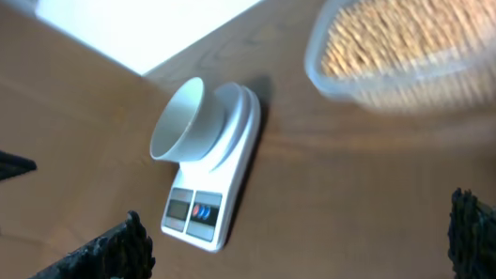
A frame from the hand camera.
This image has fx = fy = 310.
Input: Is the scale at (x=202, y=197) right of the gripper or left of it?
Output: Left.
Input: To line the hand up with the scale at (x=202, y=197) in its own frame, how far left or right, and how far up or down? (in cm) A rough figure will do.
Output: Left 11 cm and down 17 cm.
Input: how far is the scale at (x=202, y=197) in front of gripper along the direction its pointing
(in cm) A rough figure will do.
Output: 24 cm.
